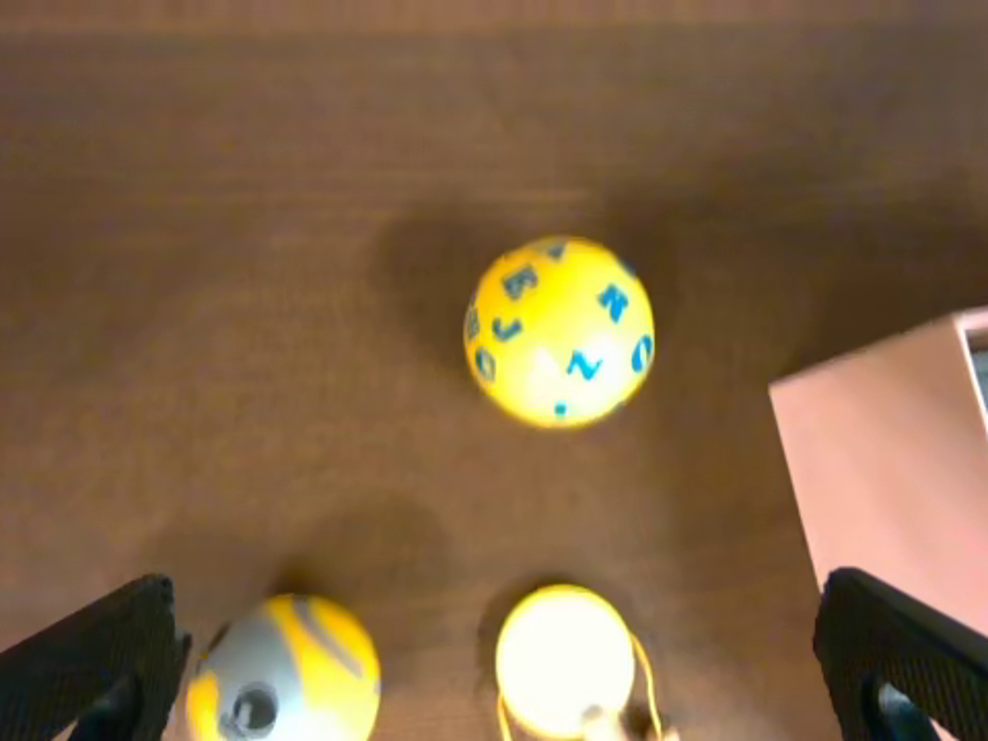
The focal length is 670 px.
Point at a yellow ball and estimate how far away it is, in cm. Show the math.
Location: (287, 680)
Edges: (198, 667), (379, 667)
Span in the image = 379 - 198 = 181 px
True span: about 5.5 cm
Distance = focal length * true span / span in the image = 670 * 5.5 / 181 = 20.4 cm
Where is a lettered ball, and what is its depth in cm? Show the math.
Location: (556, 326)
Edges: (492, 265), (626, 398)
Span in the image = sqrt((626 - 492)^2 + (398 - 265)^2) = 189 px
True span: about 6.5 cm
Distance = focal length * true span / span in the image = 670 * 6.5 / 189 = 23.0 cm
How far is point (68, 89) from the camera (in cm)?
28.0
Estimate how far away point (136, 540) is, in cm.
24.5
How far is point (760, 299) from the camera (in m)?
0.287
